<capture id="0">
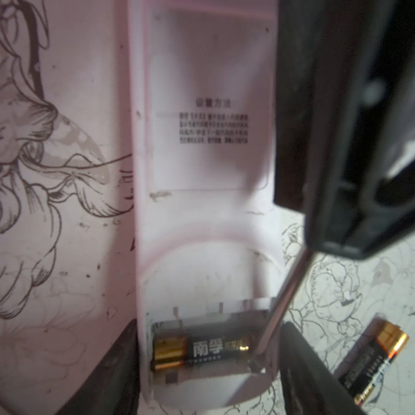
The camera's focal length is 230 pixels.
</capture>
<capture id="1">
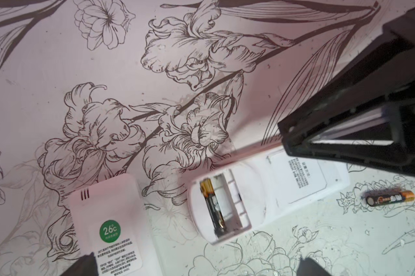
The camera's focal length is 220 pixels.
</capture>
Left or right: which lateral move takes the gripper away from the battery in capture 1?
left
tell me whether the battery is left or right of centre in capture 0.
right
